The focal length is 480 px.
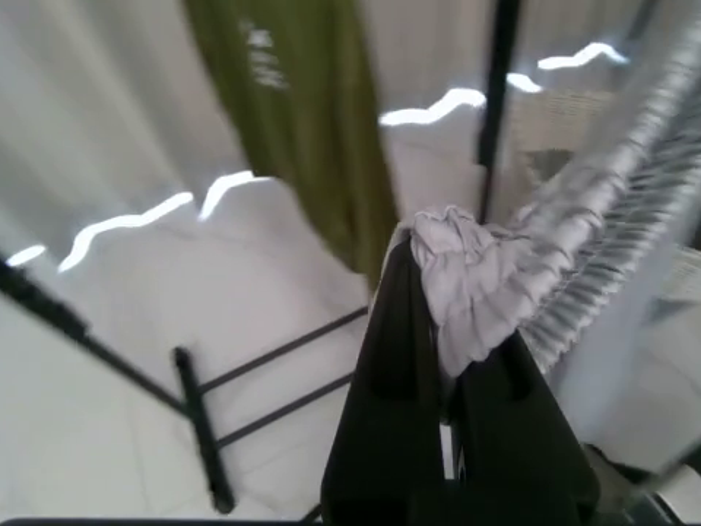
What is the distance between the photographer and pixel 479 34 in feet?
4.729

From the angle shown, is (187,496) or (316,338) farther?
(316,338)

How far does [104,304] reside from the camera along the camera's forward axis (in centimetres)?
132.6

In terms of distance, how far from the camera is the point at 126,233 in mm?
1464

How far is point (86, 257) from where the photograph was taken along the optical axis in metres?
1.429

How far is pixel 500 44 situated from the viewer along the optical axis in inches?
25.44

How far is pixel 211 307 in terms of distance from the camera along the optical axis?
1.275 metres

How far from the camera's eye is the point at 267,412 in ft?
3.571

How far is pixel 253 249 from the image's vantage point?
136.8 cm

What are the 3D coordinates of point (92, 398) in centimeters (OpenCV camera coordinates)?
(-60.6, 32.0, 117.2)

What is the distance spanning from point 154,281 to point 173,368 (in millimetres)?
285

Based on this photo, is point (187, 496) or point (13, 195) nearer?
point (187, 496)

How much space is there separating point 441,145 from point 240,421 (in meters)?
1.010

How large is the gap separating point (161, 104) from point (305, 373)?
2.533 ft

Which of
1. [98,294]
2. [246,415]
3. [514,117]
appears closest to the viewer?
[514,117]

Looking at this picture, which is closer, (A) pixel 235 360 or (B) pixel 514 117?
(B) pixel 514 117

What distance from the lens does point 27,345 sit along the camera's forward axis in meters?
1.280

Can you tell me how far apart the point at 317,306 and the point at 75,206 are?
2.467 ft

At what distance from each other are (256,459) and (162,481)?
19.9cm

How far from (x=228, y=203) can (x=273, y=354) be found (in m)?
0.542

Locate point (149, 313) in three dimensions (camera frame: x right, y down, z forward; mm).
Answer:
(-521, 132, 1291)

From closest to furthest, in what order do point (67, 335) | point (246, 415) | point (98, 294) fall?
point (67, 335)
point (246, 415)
point (98, 294)

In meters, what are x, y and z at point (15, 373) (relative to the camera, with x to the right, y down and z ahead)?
(-0.823, 0.272, 1.237)
